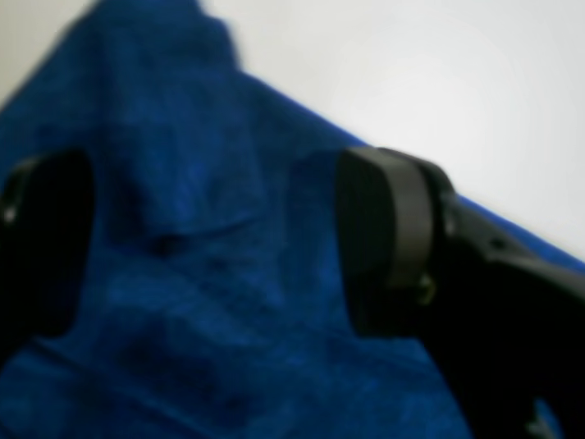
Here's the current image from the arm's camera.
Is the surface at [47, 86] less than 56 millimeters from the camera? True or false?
False.
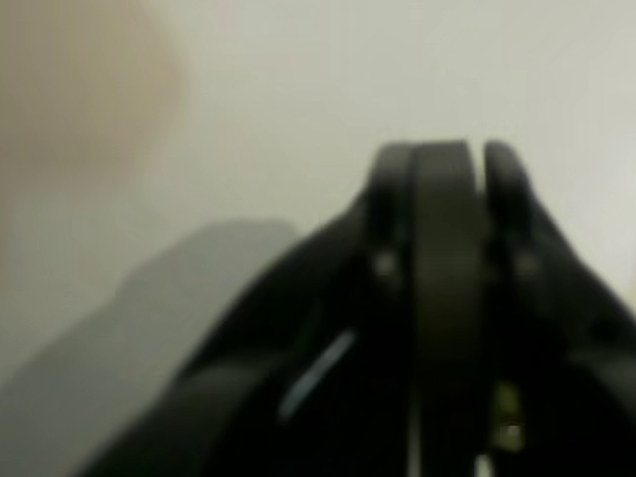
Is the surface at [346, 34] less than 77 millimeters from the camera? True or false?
False.
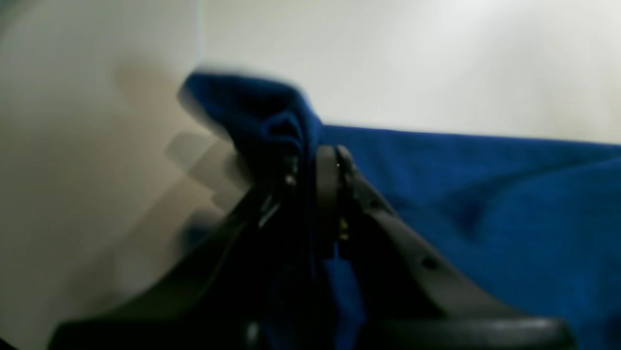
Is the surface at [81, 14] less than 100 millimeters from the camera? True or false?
False.
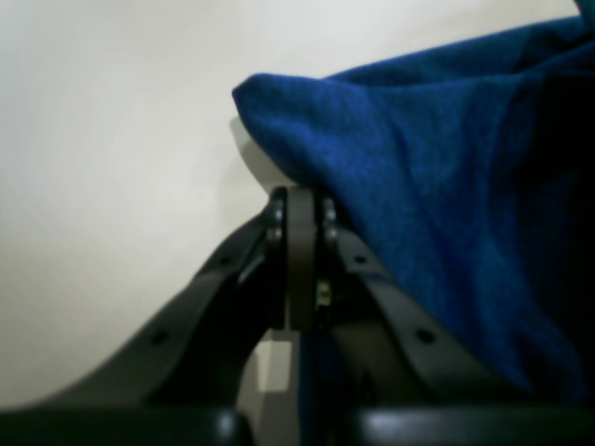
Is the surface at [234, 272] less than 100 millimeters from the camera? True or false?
True.
